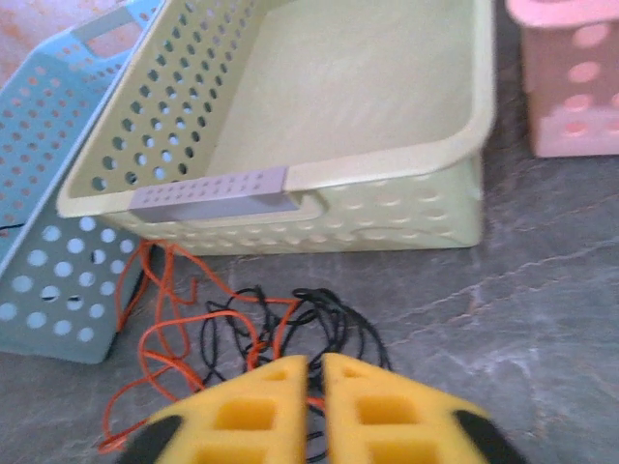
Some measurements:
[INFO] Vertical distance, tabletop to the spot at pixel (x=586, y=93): 45 millimeters
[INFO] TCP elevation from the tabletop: 81 millimeters
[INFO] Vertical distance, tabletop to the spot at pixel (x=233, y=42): 23 millimeters
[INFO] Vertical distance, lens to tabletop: 169 millimeters
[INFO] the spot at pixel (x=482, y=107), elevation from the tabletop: 83 millimeters
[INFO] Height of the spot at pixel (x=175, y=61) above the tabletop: 61 millimeters
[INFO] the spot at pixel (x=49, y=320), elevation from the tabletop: 49 millimeters
